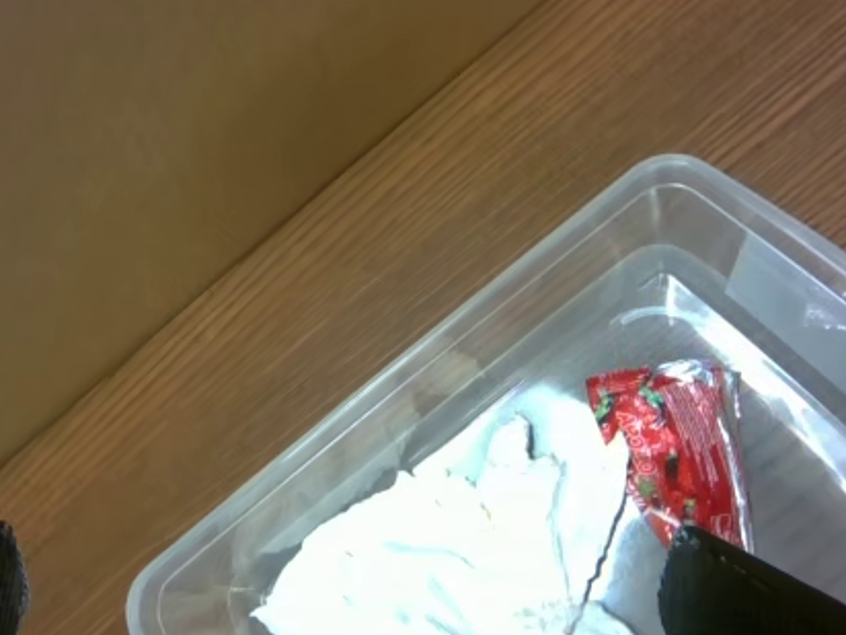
side shift to align with the red wrapper - right: 0.151 m
the red wrapper distance from lens - 0.309 m
